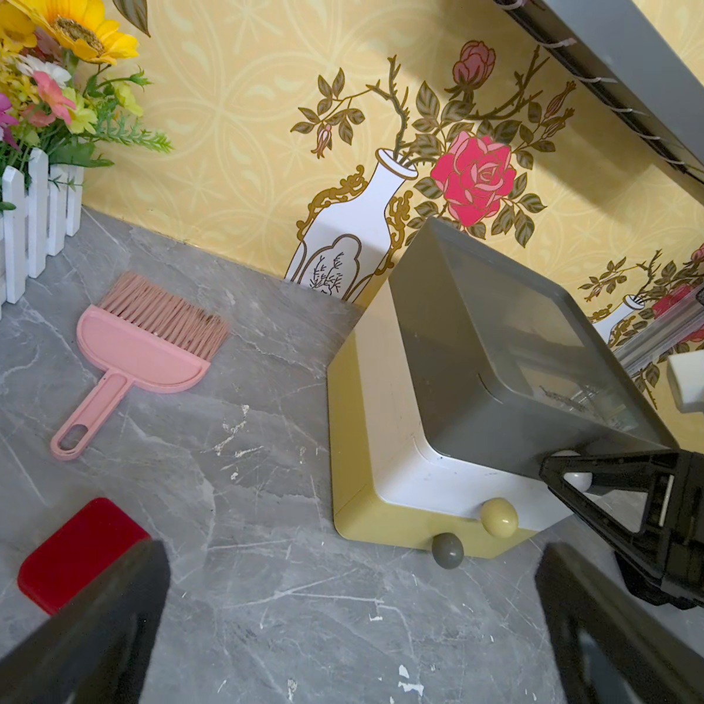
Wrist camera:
> If you covered the right half of this photo with your hand, would most of the yellowish knob at (497, 514) still be visible?
no
> If the pink brush at (149, 338) started tipping sideways toward the yellowish knob at (497, 514), which side of the pink brush at (149, 338), left or right as the camera sees it, would need a brace?
right
> Which direction, left or right, do you sweep the pink brush at (149, 338) to get it closer to the gripper, as the camera sees it?
right
> Moving your eyes downward from the top of the picture, which do you hit first: the pink brush at (149, 338) or the yellowish knob at (497, 514)?
the pink brush
